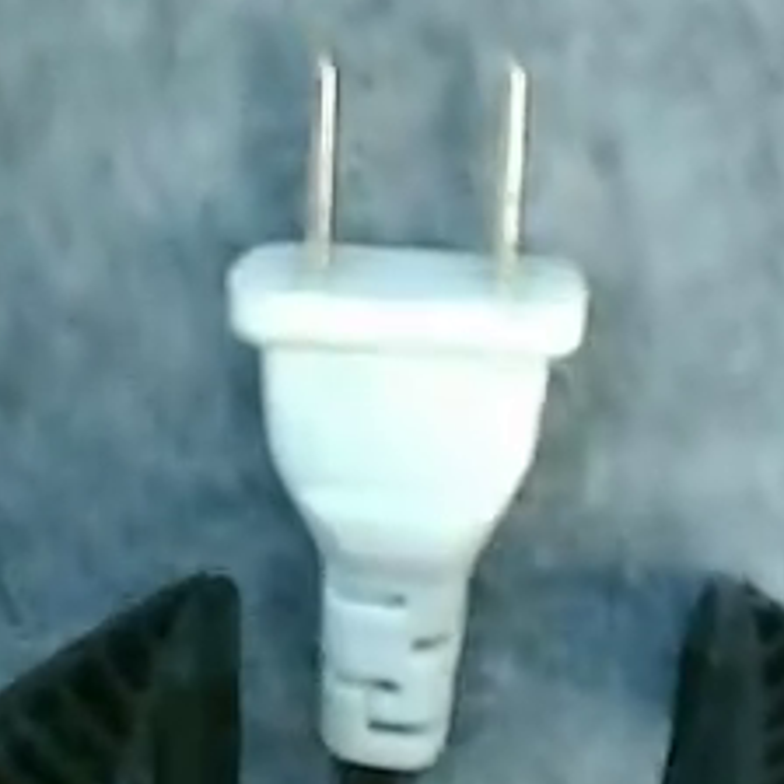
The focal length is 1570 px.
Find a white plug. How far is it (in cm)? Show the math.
Location: (404, 355)
Edges: (268, 438), (548, 375)
Apparent span = sqrt((548 - 268)^2 + (438 - 375)^2) = 287 px
Physical span: about 2.2 cm
Distance = focal length * physical span / apparent span = 1570 * 2.2 / 287 = 12.0 cm
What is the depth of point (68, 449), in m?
0.135
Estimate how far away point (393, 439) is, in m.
0.121
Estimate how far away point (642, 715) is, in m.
0.134
